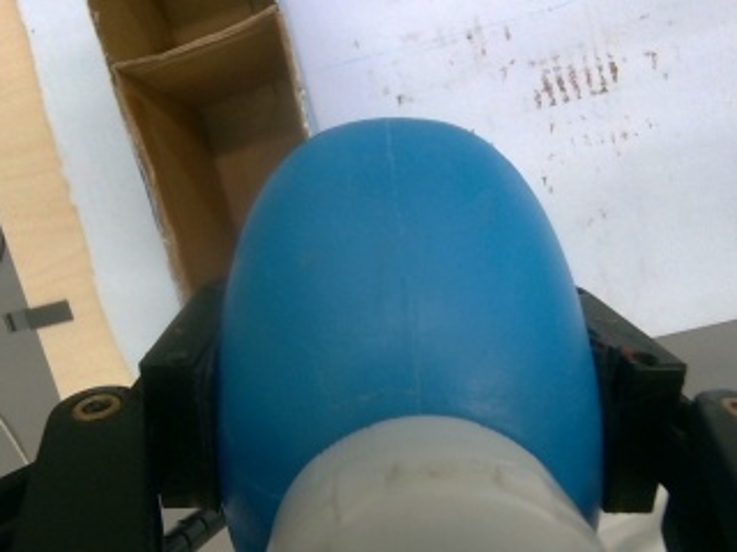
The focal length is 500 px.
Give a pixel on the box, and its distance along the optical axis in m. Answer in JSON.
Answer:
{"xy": [208, 127], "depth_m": 0.428}

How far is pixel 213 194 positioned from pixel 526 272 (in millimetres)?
366

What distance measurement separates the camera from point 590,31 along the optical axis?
43.3 cm

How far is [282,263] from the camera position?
78 millimetres

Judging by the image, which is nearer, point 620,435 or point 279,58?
point 620,435

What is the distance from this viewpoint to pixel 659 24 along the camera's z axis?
0.437 metres

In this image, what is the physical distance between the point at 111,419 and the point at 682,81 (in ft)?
1.718

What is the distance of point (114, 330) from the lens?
0.465m

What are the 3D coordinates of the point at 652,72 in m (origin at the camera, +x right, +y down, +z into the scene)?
(0.244, -0.176, 0.443)

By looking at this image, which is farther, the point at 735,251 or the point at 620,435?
the point at 735,251

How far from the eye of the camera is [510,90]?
43.8cm

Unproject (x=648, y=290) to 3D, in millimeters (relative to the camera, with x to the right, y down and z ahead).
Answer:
(259, 14, 479)

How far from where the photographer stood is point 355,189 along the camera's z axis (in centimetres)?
8.1

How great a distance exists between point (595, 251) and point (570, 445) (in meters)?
0.434

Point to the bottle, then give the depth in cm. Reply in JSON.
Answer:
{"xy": [404, 302], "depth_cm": 7.1}

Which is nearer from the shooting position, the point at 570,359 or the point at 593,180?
the point at 570,359

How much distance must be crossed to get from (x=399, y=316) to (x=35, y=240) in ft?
1.662

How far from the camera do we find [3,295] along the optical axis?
1103 millimetres

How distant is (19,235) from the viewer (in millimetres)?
457
